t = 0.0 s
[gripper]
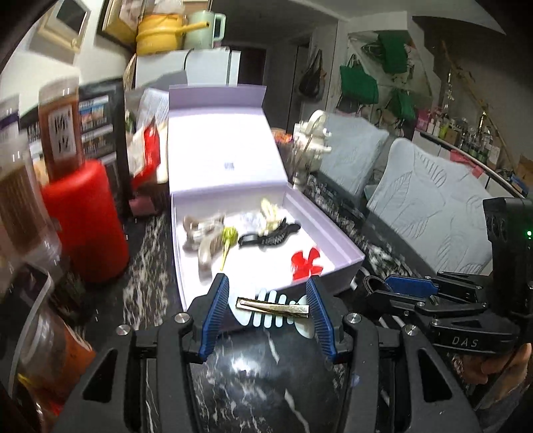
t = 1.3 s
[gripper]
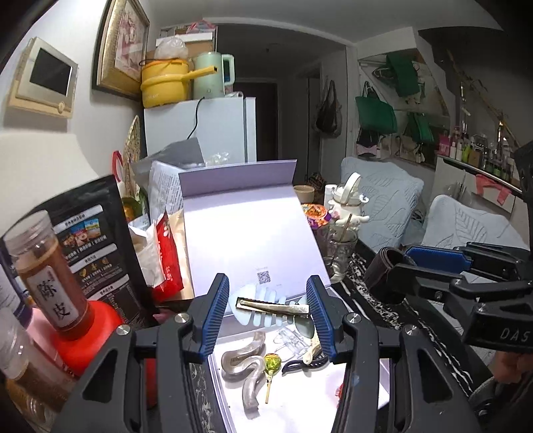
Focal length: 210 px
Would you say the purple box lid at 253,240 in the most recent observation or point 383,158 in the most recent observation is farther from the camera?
Point 383,158 in the most recent observation

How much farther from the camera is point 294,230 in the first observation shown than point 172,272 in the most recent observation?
6.8 cm

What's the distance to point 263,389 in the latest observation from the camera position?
Approximately 21.6 cm

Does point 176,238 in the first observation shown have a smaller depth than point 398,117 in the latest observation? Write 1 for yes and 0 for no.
1

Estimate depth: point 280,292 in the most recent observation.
Approximately 31.1 cm

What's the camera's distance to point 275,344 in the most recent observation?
Approximately 28.7 cm

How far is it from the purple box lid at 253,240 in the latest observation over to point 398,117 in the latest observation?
Approximately 235.0 cm

